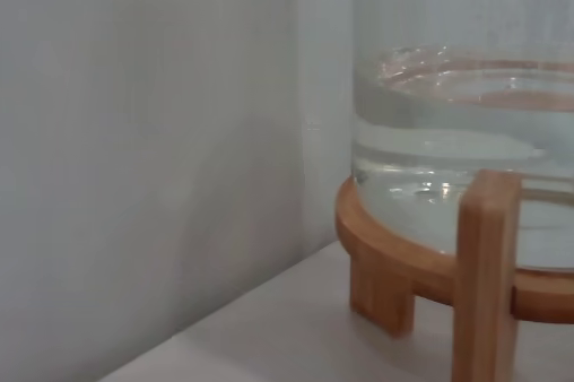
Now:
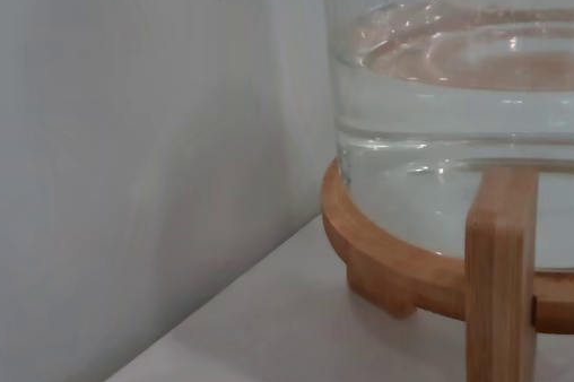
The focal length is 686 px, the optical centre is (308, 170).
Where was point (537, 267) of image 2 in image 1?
[518, 264]
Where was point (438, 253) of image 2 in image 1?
[435, 250]
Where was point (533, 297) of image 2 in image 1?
[513, 287]
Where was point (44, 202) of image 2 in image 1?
[92, 193]
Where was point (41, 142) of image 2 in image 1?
[97, 140]
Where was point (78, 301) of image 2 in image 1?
[108, 289]
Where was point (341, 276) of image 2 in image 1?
[344, 298]
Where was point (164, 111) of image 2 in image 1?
[201, 128]
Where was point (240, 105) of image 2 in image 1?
[266, 134]
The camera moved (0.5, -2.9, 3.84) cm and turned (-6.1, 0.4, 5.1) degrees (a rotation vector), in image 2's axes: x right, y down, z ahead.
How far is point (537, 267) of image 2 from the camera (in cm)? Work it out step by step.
Match in image 1: (518, 264)
Lens distortion: small
Corrected for the turn = (518, 264) rotated by (6.1, -0.4, -5.1) degrees = (515, 172)
Shift in y = 172 - 267 = -95 px
Pixels from centre = 172 - 170 = 2 px
Depth = (focal length * move down - pixels from centre * move ahead) / shift = (686 * (-2.9) - 2 * 3.84) / (-95) = (-1989.4 - 7.68) / (-95) = -1997.08 / (-95) = 21.0 cm
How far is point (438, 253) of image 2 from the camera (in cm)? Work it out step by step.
Match in image 1: (435, 250)
Lens distortion: small
Corrected for the turn = (435, 250) rotated by (6.1, -0.4, -5.1) degrees = (433, 165)
Shift in y = 165 - 253 = -88 px
Pixels from centre = 165 - 170 = -5 px
Depth = (focal length * move down - pixels from centre * move ahead) / shift = (686 * (-2.9) - (-5) * 3.84) / (-88) = (-1989.4 - (-19.2)) / (-88) = -1970.2 / (-88) = 22.4 cm
